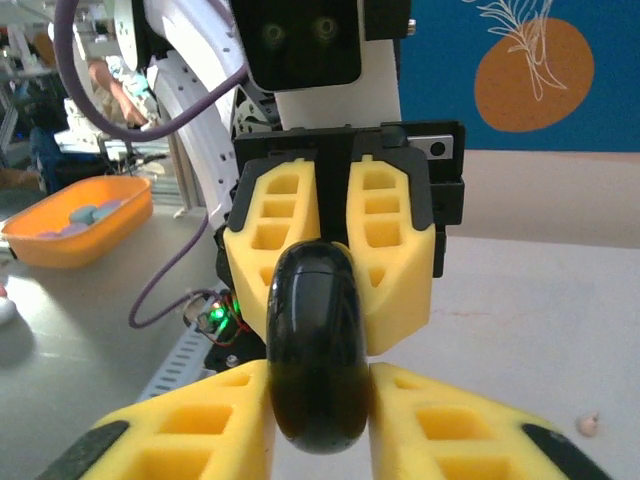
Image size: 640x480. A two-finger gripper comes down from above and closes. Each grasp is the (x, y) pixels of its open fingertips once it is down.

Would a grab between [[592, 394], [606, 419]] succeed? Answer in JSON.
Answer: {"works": false, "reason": "misses"}

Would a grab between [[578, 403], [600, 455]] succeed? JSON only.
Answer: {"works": true}

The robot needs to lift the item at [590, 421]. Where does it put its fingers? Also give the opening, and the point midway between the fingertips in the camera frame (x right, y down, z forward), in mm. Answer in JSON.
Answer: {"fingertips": [[566, 415], [609, 440]], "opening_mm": 34, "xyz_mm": [244, 170, 353]}

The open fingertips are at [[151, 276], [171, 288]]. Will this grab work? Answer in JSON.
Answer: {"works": true}

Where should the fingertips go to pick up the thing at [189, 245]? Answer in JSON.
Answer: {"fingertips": [[154, 273], [170, 286]]}

